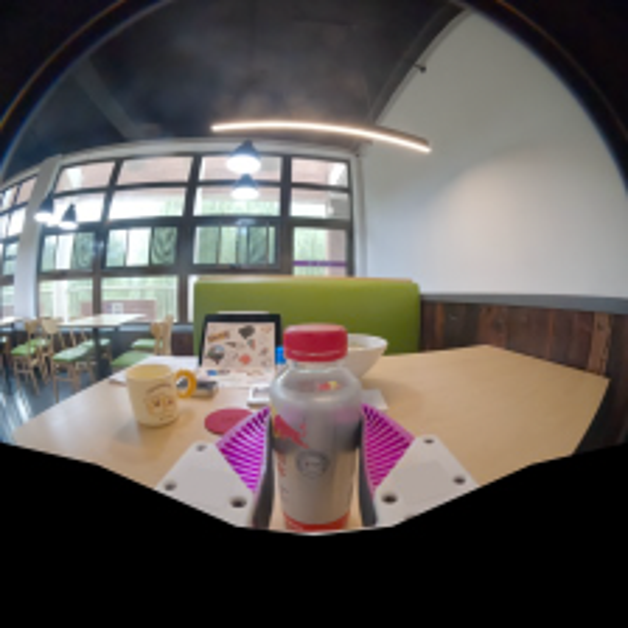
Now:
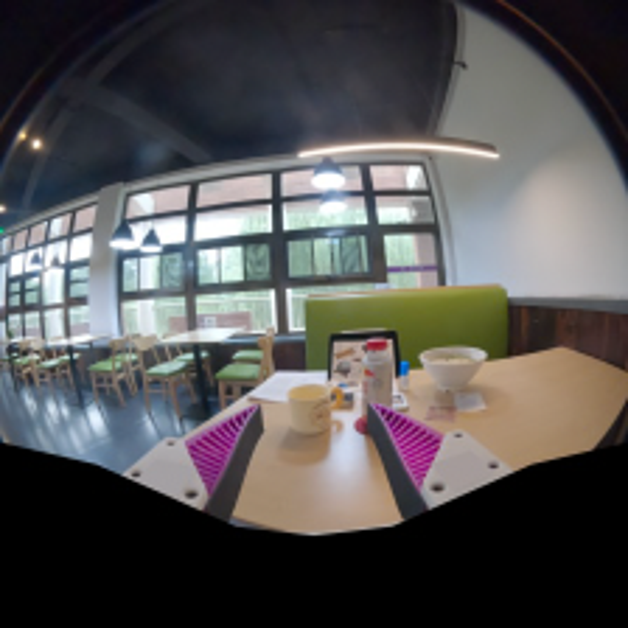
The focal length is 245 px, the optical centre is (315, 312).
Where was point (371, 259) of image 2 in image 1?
[278, 251]
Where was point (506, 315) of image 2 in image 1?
[417, 311]
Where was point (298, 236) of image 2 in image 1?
[207, 222]
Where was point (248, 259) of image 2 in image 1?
[154, 242]
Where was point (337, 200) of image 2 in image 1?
[251, 187]
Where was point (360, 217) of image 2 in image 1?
[273, 208]
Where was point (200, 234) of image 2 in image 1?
[115, 213]
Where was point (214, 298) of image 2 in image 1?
[122, 283]
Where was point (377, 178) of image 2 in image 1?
[298, 171]
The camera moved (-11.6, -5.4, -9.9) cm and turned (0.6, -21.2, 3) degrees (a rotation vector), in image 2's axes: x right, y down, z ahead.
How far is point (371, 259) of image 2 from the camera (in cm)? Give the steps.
Same point in image 1: (278, 251)
Lens distortion: small
With the camera's turn undone = (278, 251) rotated by (-0.6, 21.2, -3) degrees = (367, 253)
Shift in y = 253 - 259 = -6 px, too small to triangulate
Depth: about 309.2 cm
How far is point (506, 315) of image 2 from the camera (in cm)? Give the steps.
Same point in image 1: (417, 311)
Lens distortion: too large to triangulate
Depth: about 116.1 cm
